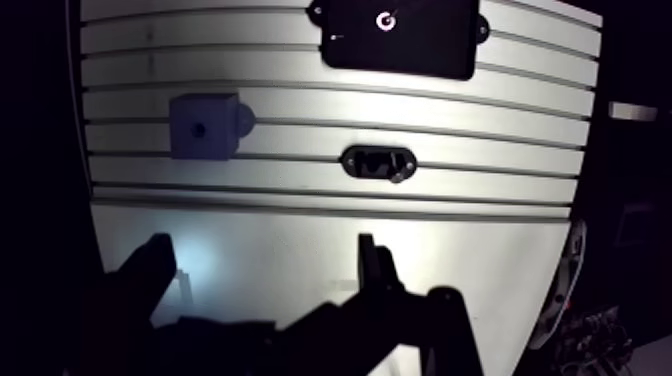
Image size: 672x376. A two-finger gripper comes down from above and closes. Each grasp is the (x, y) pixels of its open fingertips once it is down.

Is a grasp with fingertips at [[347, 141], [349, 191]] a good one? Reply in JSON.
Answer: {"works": false, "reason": "slips"}

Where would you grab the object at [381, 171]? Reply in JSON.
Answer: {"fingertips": [[379, 184], [382, 144]]}

